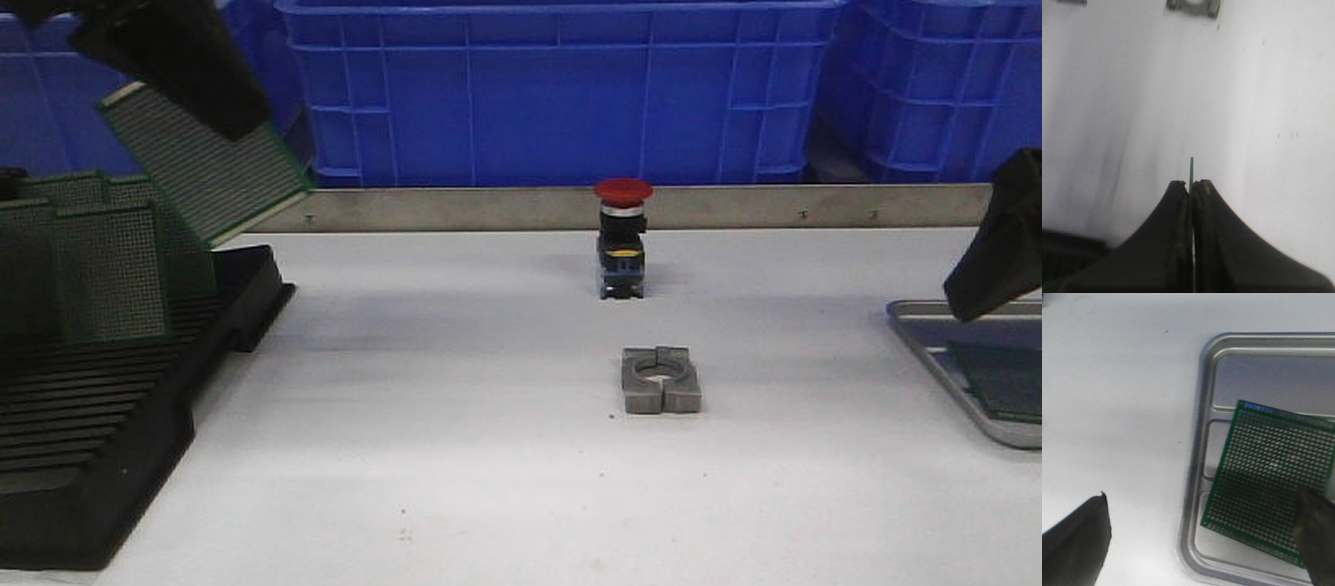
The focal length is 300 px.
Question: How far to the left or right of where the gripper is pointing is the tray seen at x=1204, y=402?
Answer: Right: 0.2 cm.

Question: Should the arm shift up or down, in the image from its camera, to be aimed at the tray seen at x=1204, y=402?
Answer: Up.

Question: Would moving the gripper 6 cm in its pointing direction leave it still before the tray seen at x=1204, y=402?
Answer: Yes.

